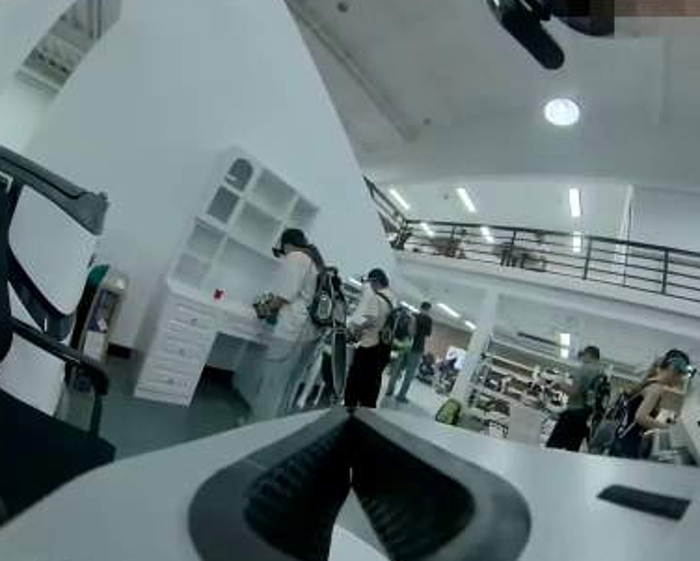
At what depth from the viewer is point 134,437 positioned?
113.6 cm

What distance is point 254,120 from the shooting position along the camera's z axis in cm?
211.6

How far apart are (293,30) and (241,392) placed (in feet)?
11.404

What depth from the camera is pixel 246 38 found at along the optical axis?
1.860 m

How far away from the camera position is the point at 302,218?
2.561 meters

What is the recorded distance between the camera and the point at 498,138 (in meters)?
5.408

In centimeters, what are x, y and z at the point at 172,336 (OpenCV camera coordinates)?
(-110.7, 35.6, 156.0)

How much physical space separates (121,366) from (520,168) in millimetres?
7184

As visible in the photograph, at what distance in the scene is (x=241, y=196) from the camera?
2.017 meters

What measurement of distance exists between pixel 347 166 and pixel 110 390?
9.537ft

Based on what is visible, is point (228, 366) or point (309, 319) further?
point (228, 366)

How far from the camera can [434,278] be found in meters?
5.276

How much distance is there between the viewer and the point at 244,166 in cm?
202.1

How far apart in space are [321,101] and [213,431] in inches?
118.85

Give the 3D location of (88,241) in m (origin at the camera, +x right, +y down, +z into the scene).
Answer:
(-0.868, -0.124, 0.719)

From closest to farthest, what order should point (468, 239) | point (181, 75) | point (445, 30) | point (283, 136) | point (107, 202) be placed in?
point (107, 202), point (181, 75), point (283, 136), point (445, 30), point (468, 239)

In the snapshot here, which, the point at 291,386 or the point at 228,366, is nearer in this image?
the point at 291,386

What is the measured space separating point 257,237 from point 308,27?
204.48 inches

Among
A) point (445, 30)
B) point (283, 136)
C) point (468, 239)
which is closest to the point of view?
point (283, 136)

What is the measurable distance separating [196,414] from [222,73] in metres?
2.601

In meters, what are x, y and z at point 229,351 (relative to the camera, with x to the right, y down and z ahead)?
(-1.125, 0.672, 2.477)

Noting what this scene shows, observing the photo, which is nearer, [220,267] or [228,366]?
[220,267]

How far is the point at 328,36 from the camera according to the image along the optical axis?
4628 millimetres
